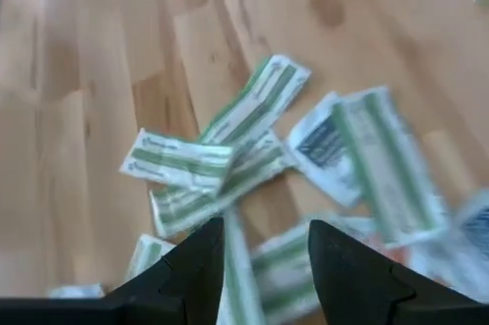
* **the green-and-white strip packet @ <402, 195> L/R of the fingertips:** right
* **range to the green strip @ <399, 161> from gripper tips:** 100 mm
* **end effector approach offset of the green-and-white strip packet @ <402, 195>:** 56 mm
